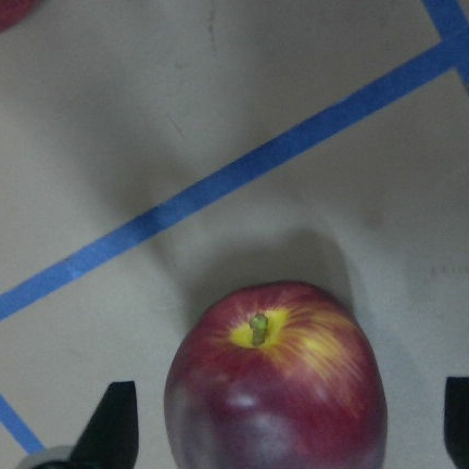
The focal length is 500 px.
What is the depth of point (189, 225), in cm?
19.5
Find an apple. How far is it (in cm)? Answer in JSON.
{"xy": [275, 387], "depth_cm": 14.5}
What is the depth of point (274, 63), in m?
0.175
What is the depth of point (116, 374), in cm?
21.7
